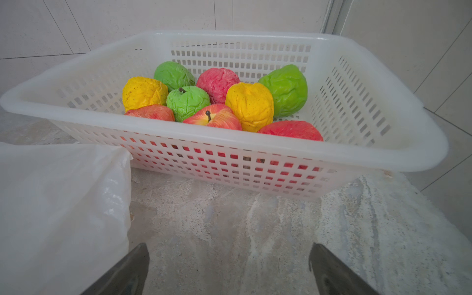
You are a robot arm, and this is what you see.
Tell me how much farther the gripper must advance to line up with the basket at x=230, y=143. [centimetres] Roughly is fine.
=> 4 centimetres
